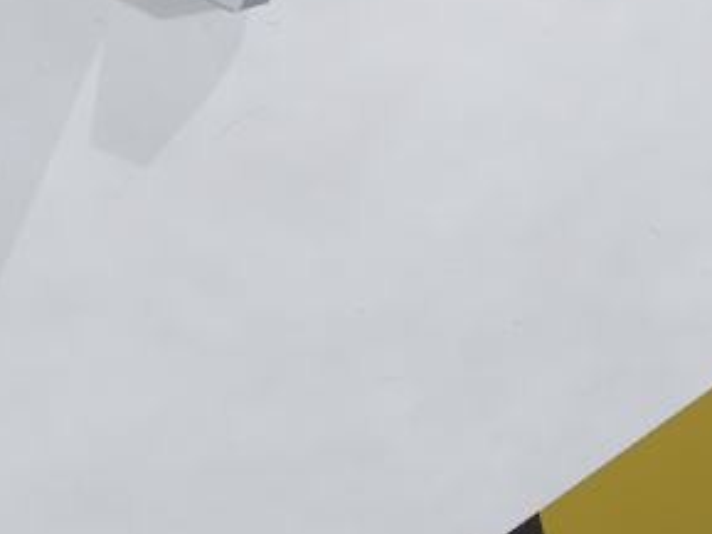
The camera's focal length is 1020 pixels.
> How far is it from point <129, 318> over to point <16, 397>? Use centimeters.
5.7 cm
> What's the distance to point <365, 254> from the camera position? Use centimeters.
36.3 cm
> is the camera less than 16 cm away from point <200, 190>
No
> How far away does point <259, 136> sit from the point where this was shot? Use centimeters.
33.0 cm
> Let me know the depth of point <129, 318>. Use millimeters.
373 mm
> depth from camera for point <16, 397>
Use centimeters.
39.2 cm
